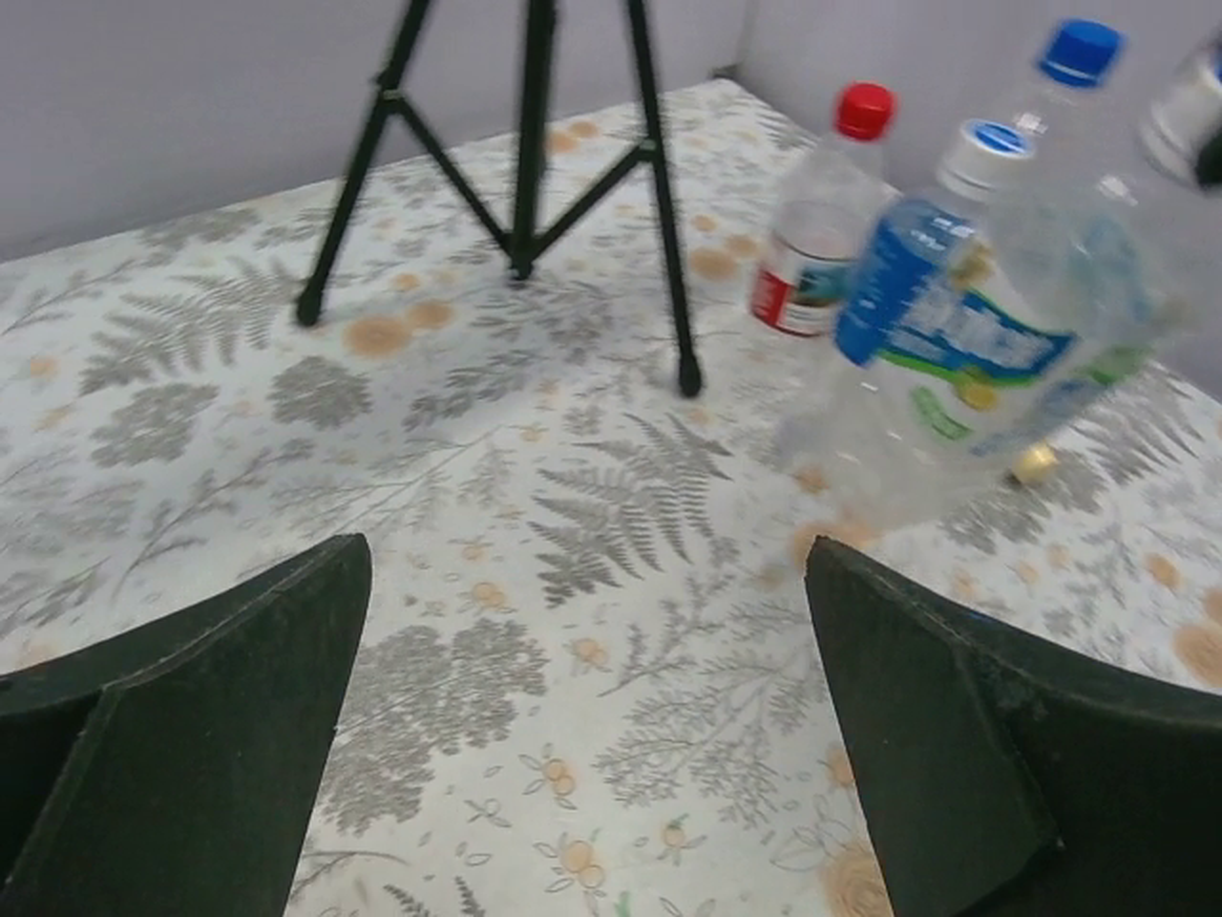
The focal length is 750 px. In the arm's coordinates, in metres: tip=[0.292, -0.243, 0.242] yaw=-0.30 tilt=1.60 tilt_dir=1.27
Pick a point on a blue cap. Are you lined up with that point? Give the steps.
Blue cap: pixel (1083, 48)
Where the gripper would land if lowered vertically: (516, 849)
Gap right in the image ≈ 0.216 m
Gap up in the image ≈ 0.273 m
Image right, in the arm's axes = (cos(yaw), sin(yaw)) = (cos(-0.30), sin(-0.30)) = (0.955, -0.296)
Image up, in the arm's axes = (-sin(yaw), cos(yaw)) = (0.296, 0.955)
Move = gap right × image right + gap up × image up = 0.216 × (0.955, -0.296) + 0.273 × (0.296, 0.955) = (0.287, 0.197) m
Goal = tip + move = (0.292, -0.243) + (0.287, 0.197) = (0.579, -0.046) m
Length of the move = √(0.287² + 0.197²) = 0.348 m
Lined up (within 0.02 m)? 0.348 ≥ 0.02, so no
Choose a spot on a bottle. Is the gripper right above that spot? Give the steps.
Bottle: pixel (833, 195)
Where the gripper would land if lowered vertically: (516, 849)
Gap right in the image ≈ 0.152 m
Gap up in the image ≈ 0.321 m
Image right, in the arm's axes = (cos(yaw), sin(yaw)) = (cos(-0.30), sin(-0.30)) = (0.955, -0.296)
Image up, in the arm's axes = (-sin(yaw), cos(yaw)) = (0.296, 0.955)
Move = gap right × image right + gap up × image up = 0.152 × (0.955, -0.296) + 0.321 × (0.296, 0.955) = (0.240, 0.262) m
Goal = tip + move = (0.292, -0.243) + (0.240, 0.262) = (0.532, 0.019) m
Length of the move = √(0.240² + 0.262²) = 0.355 m
Lined up (within 0.02 m)? 0.355 ≥ 0.02, so no
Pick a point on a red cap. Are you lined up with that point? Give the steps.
Red cap: pixel (867, 104)
Where the gripper would land if lowered vertically: (516, 849)
Gap right in the image ≈ 0.152 m
Gap up in the image ≈ 0.324 m
Image right, in the arm's axes = (cos(yaw), sin(yaw)) = (cos(-0.30), sin(-0.30)) = (0.955, -0.296)
Image up, in the arm's axes = (-sin(yaw), cos(yaw)) = (0.296, 0.955)
Move = gap right × image right + gap up × image up = 0.152 × (0.955, -0.296) + 0.324 × (0.296, 0.955) = (0.241, 0.264) m
Goal = tip + move = (0.292, -0.243) + (0.241, 0.264) = (0.533, 0.021) m
Length of the move = √(0.241² + 0.264²) = 0.357 m
Lined up (within 0.02 m)? 0.357 ≥ 0.02, so no
